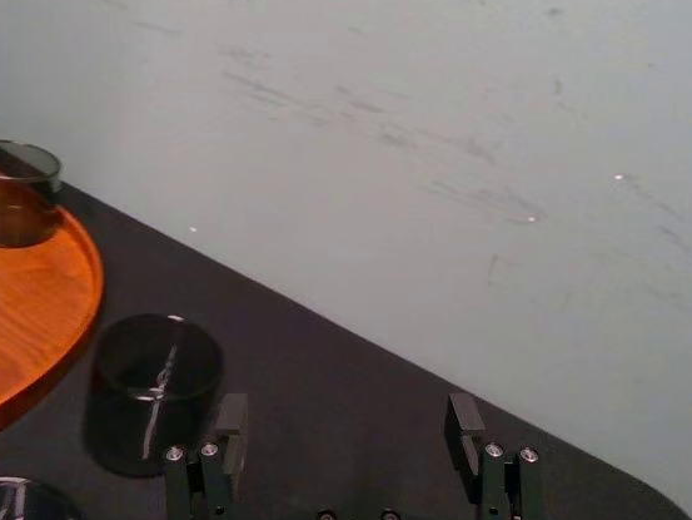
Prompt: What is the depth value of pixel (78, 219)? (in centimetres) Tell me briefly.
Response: About 44.4 cm from the camera.

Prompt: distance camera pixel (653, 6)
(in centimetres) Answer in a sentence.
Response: That's 33.2 cm.

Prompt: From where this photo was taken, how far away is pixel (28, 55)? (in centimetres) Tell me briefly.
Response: Roughly 46.7 cm from the viewpoint.

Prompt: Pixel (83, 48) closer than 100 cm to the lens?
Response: yes

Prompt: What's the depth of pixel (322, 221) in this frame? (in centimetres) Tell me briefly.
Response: Close to 43.9 cm.

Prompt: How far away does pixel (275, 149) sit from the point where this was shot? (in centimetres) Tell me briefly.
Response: 43.0 cm.

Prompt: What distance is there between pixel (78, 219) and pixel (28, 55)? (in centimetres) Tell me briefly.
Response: Looks like 17.6 cm.

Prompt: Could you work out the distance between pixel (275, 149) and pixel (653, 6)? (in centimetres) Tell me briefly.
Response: ~29.3 cm

